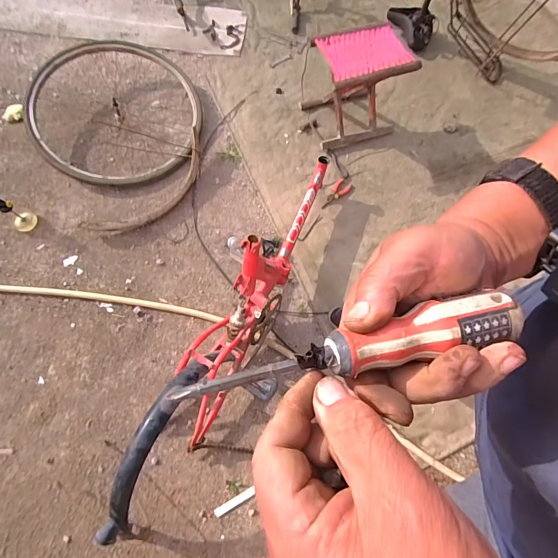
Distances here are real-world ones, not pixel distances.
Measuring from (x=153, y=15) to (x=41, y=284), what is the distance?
4.374 ft

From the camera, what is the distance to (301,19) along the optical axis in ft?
5.63

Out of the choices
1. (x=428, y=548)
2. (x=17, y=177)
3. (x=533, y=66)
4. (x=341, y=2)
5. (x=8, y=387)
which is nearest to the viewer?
(x=428, y=548)

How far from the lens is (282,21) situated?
5.620 ft

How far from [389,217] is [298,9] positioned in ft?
3.83

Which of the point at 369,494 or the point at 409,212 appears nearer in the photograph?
the point at 369,494

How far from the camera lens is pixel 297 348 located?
1.16 m

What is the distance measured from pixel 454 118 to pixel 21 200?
1.66m

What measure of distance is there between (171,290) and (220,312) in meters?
0.18

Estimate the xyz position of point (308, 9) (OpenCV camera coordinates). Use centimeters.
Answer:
(14.2, -127.7, 172.8)

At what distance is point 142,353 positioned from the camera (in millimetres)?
1114

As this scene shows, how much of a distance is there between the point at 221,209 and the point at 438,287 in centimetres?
119.9

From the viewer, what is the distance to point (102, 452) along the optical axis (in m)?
1.00

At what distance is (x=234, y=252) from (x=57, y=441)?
73.2cm

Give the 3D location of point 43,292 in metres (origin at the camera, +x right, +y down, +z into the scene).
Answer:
(-0.740, 0.042, 1.145)

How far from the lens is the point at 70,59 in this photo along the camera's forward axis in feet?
4.63

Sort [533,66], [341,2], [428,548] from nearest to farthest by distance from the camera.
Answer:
[428,548] → [533,66] → [341,2]

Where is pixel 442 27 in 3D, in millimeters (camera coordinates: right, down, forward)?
(702, -1082, 1571)

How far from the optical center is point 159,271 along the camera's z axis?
123.0cm

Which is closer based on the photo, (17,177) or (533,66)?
(17,177)

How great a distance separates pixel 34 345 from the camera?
3.585 feet

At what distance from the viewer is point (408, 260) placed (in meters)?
0.19

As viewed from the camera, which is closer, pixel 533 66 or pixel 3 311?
pixel 3 311
